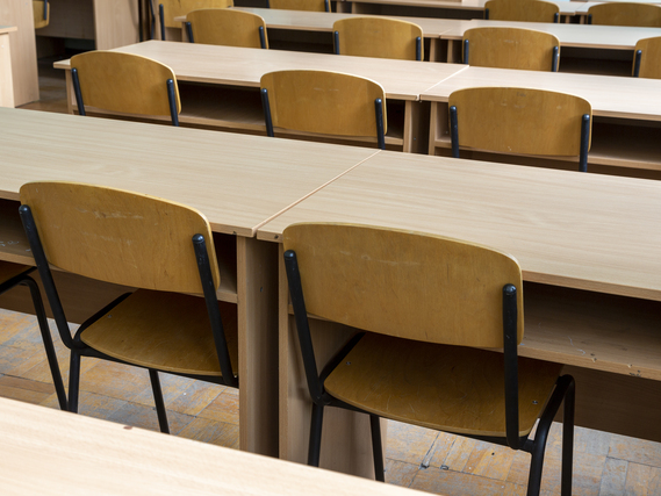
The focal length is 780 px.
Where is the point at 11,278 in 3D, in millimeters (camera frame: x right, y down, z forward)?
(-801, 76, 1964)

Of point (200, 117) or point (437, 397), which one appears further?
point (200, 117)

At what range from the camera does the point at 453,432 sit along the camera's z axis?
4.69 ft

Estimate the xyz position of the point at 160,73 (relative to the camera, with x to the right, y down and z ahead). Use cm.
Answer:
(-62, -64, 287)

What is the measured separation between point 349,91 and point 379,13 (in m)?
4.11

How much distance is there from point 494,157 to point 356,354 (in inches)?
69.5

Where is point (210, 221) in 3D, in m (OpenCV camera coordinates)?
(-0.22, -0.05, 1.42)

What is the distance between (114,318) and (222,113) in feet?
5.49

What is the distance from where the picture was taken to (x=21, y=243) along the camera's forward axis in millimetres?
1746

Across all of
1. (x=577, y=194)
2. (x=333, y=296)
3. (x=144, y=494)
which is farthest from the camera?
(x=577, y=194)

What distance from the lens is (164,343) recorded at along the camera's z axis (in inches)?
67.9

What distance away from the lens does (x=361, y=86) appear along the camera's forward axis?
2.66m

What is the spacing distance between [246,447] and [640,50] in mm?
3089

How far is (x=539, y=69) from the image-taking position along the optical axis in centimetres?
390

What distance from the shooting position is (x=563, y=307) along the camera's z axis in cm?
154

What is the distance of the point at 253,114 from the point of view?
130 inches

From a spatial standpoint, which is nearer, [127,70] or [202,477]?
[202,477]

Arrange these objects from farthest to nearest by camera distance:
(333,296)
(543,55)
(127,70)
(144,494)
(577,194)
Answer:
(543,55) > (127,70) > (577,194) > (333,296) > (144,494)

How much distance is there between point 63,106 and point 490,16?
3.19m

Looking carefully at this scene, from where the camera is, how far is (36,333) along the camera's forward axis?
110 inches

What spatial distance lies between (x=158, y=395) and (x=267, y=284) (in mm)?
690

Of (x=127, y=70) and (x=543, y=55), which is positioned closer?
(x=127, y=70)

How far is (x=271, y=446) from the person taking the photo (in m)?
1.71
